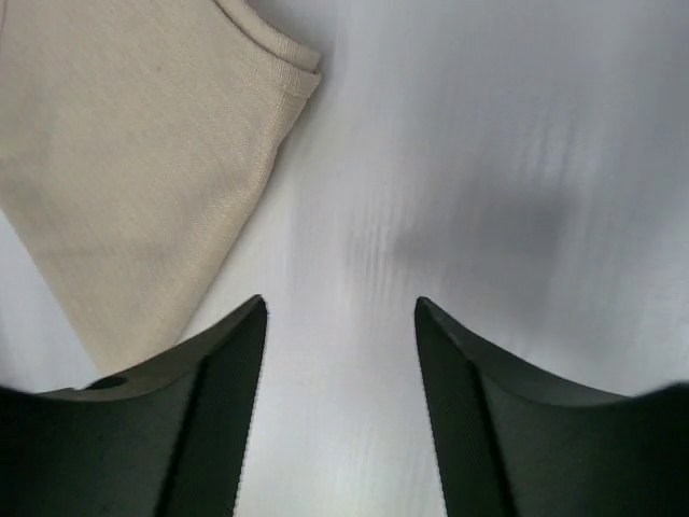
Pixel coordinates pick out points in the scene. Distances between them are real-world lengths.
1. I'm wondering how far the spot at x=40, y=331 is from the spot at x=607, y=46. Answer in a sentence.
In the real scene, the spot at x=607, y=46 and the spot at x=40, y=331 are separated by 0.451 meters, point to point.
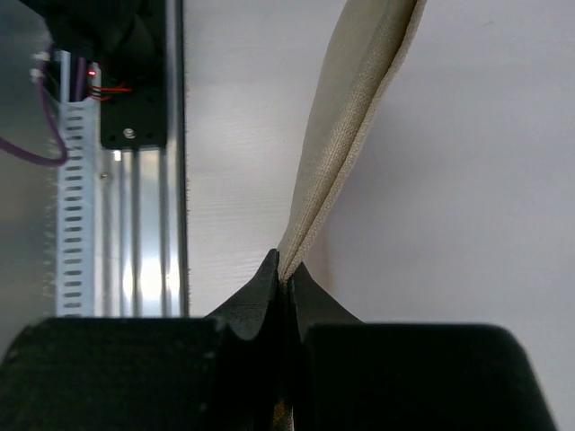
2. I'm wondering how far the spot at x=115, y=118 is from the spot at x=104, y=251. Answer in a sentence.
In the real scene, the spot at x=104, y=251 and the spot at x=115, y=118 are separated by 0.141 meters, point to point.
